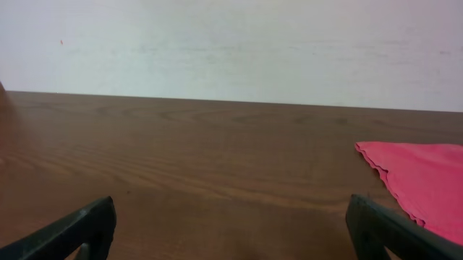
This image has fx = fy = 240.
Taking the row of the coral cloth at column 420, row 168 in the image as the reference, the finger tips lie below it.
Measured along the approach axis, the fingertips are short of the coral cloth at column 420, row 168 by 24 cm.
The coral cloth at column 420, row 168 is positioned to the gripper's right.
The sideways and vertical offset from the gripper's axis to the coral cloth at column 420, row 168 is 30 cm to the right and 14 cm down.
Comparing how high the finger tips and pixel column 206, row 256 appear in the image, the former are higher.
